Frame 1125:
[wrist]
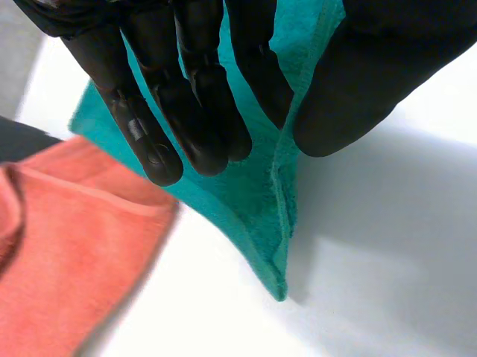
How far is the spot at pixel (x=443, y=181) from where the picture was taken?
170 mm
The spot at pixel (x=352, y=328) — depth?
170 mm
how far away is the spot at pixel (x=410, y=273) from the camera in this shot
166 mm
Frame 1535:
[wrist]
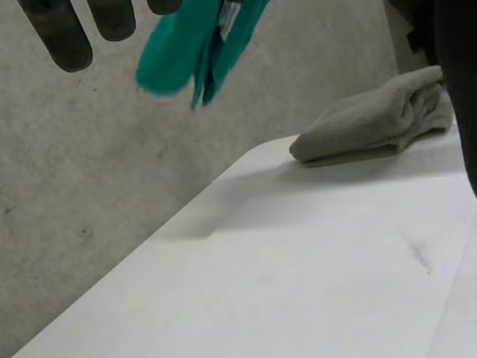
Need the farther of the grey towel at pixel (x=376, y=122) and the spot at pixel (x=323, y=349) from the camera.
The grey towel at pixel (x=376, y=122)
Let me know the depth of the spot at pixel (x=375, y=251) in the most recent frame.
436 mm
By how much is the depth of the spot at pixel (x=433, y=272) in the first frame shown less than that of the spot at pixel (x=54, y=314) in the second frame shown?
511 mm
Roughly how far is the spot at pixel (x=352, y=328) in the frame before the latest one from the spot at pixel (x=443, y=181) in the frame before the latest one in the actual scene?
101 mm
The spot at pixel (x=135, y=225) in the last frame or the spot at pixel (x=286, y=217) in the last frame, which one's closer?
The spot at pixel (x=286, y=217) in the last frame
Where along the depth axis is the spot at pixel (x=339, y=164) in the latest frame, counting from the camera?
668 mm
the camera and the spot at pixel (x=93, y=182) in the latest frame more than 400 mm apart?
Yes
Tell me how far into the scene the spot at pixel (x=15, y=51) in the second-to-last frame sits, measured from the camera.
592 mm
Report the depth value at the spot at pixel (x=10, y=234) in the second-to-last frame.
266 mm
